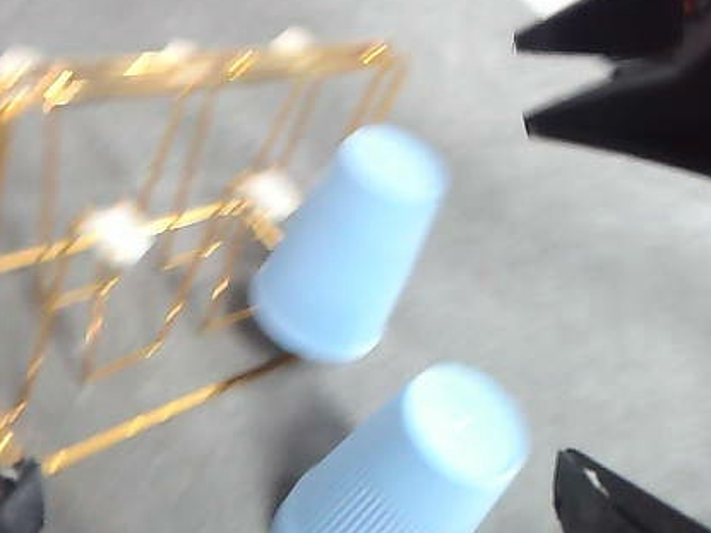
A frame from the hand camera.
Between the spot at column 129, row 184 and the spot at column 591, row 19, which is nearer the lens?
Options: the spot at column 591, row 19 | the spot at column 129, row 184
the spot at column 591, row 19

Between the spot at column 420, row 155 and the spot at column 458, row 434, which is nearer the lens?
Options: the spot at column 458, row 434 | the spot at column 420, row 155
the spot at column 458, row 434

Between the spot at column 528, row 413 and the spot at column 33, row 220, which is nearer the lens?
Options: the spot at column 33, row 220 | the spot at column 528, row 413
the spot at column 33, row 220

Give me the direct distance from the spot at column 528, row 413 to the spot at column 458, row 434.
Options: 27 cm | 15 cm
27 cm

